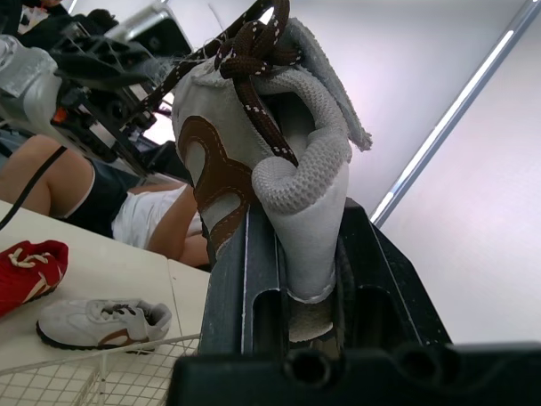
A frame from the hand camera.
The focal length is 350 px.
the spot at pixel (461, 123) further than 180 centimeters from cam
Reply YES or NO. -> NO
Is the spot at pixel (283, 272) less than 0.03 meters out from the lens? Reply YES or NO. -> NO
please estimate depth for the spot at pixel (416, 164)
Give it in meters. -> 1.119 meters
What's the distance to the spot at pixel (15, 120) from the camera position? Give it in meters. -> 0.268 meters
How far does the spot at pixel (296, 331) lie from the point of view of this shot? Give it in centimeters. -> 7.7 centimeters
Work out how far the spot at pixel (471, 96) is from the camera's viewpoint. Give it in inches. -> 41.5 inches
